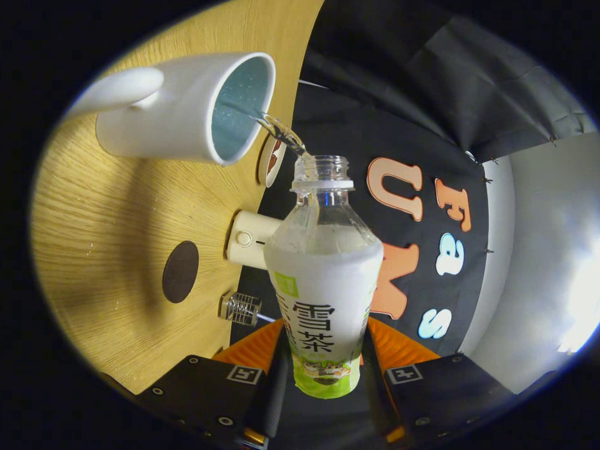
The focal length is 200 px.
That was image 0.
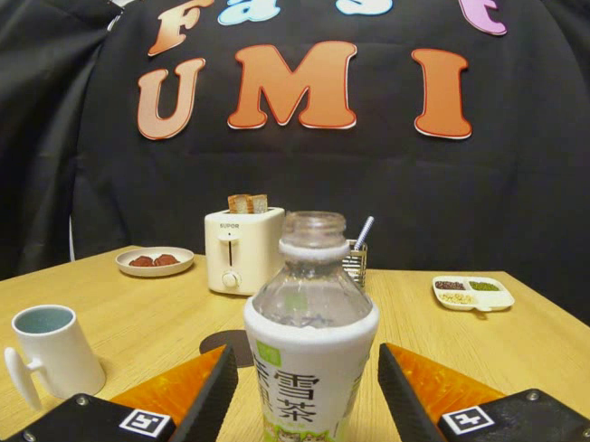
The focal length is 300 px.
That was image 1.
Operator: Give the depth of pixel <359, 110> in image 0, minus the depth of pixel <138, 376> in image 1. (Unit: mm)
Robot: 561 mm
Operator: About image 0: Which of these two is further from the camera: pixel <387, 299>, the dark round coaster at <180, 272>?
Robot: pixel <387, 299>
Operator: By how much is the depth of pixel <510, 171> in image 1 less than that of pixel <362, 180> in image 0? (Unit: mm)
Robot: 170 mm
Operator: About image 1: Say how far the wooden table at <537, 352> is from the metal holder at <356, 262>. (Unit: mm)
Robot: around 335 mm
